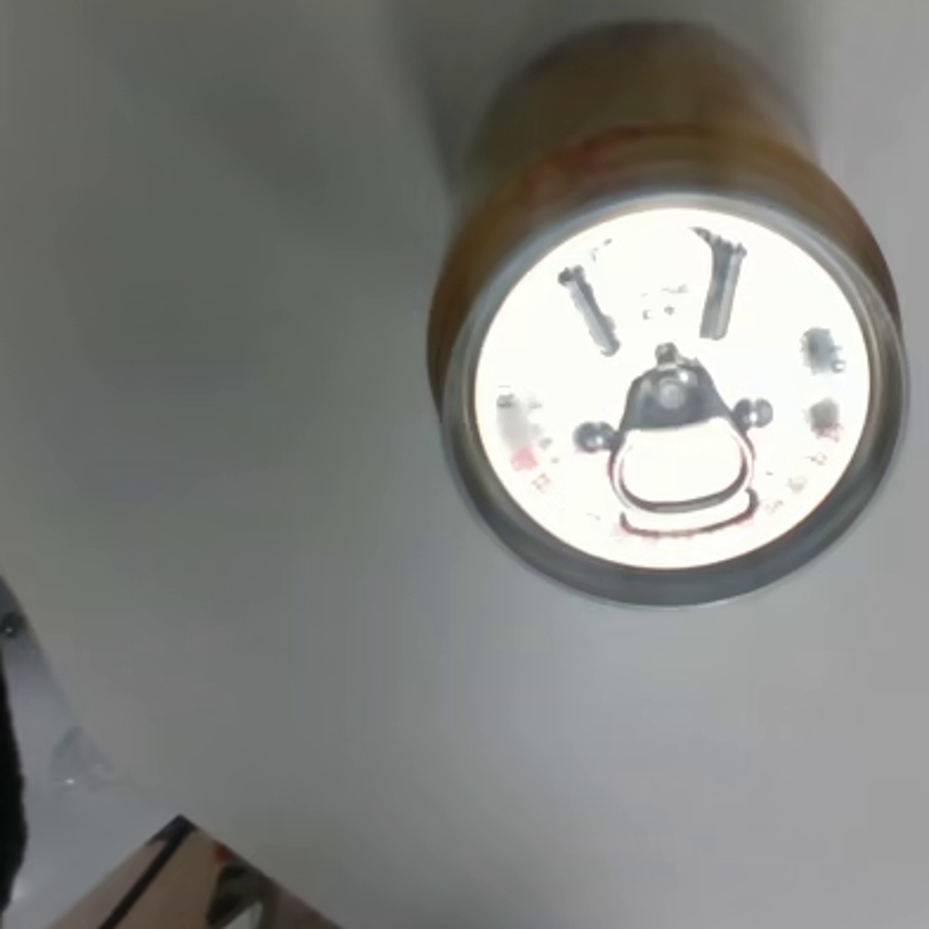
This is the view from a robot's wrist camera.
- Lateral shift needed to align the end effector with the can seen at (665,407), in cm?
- Just about 1 cm right.
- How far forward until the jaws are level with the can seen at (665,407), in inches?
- 3 in more.
